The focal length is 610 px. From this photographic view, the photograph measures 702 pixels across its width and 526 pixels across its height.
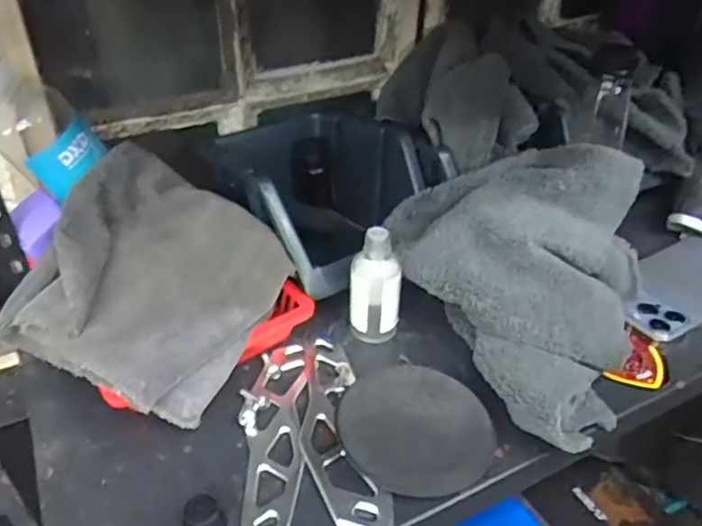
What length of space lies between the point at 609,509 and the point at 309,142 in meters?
0.55

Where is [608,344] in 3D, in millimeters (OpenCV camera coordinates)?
(171, 55, 419)

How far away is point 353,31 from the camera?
669mm

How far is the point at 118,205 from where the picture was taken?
1.555 ft

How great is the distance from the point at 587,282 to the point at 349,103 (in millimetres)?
308

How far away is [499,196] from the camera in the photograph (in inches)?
18.03

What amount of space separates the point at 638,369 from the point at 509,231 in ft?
0.47

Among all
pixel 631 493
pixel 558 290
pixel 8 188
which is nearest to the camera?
pixel 558 290

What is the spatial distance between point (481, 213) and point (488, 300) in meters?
0.06

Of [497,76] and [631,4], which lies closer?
[497,76]

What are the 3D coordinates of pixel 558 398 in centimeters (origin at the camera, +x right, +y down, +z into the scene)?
(12.6, 8.2, 38.1)

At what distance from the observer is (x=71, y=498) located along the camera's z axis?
1.213 feet

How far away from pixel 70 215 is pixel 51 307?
0.243 feet

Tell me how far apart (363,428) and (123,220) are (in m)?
0.25

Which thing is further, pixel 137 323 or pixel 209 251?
pixel 209 251

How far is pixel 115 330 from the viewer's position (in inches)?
16.39

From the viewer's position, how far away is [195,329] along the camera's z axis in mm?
418

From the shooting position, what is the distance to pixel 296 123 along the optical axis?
0.60 m

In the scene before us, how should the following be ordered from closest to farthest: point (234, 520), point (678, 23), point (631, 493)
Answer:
point (234, 520)
point (678, 23)
point (631, 493)

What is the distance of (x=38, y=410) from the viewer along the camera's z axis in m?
0.42

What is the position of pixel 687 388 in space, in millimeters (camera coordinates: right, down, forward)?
(237, 88, 446)

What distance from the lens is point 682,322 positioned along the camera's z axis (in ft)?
1.58

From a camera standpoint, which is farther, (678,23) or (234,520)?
(678,23)
